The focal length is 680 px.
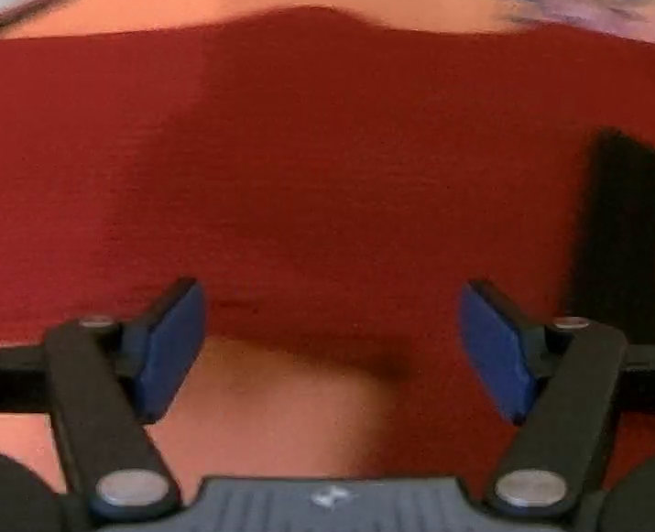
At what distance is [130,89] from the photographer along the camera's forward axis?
23.8 cm

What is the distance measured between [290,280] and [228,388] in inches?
1.55

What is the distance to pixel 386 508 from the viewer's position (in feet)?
0.21

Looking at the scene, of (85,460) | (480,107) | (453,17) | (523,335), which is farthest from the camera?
(453,17)

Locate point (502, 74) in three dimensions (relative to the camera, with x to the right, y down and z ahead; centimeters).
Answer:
(7.4, -7.9, 27.2)

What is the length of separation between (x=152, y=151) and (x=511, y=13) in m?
0.18

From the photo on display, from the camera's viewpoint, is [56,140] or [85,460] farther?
[56,140]

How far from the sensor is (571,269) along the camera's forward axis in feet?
0.75

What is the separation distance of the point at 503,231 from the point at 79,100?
0.16m

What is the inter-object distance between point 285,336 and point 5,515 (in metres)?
0.14

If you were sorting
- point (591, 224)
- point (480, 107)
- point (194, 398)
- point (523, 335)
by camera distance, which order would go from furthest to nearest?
1. point (480, 107)
2. point (591, 224)
3. point (194, 398)
4. point (523, 335)

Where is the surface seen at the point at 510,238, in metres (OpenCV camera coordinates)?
(0.063, -0.008, 0.231)

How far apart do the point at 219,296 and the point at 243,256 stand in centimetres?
1.6

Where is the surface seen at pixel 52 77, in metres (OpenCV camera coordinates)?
(-0.106, -0.069, 0.239)

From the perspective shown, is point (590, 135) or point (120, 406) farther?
point (590, 135)

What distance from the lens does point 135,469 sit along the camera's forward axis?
6.9 cm

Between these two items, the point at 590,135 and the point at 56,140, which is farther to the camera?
the point at 590,135

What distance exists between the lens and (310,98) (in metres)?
0.24

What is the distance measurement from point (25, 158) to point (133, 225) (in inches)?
2.02

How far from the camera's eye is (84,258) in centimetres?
20.1

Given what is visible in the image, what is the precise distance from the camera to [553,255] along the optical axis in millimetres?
232

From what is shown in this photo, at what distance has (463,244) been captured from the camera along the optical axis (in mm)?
227

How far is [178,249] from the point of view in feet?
0.67
